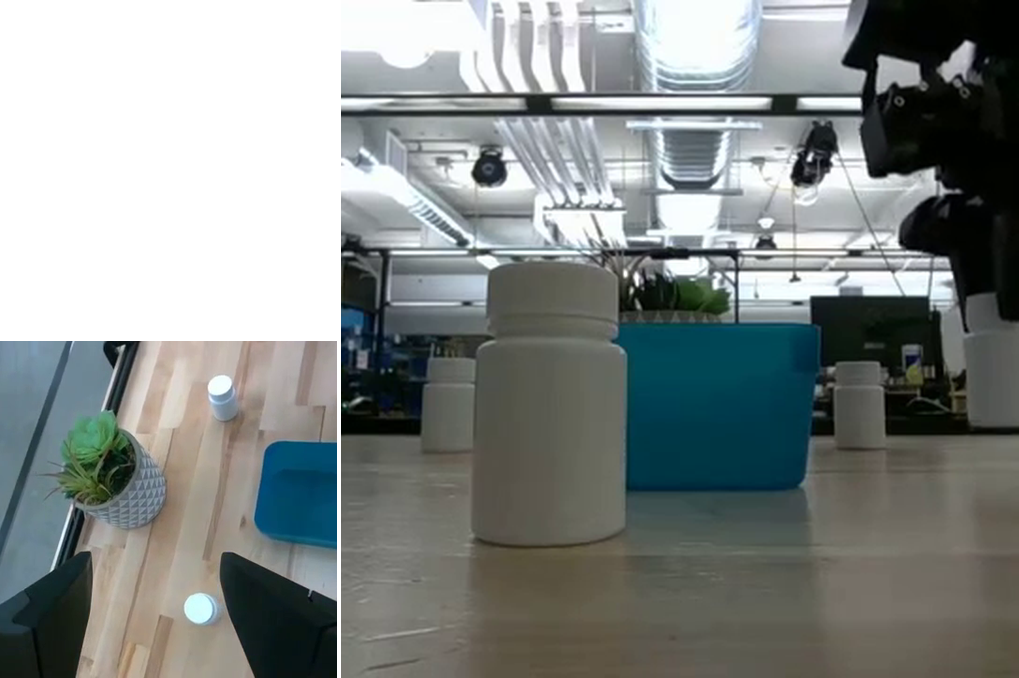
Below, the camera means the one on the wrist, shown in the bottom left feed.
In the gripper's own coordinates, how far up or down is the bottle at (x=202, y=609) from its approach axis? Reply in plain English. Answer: Offset is 18.7 centimetres down.
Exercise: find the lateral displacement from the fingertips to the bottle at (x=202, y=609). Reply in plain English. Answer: Maybe 7.9 centimetres to the right.
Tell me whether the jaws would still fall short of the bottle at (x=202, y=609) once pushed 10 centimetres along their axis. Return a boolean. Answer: True
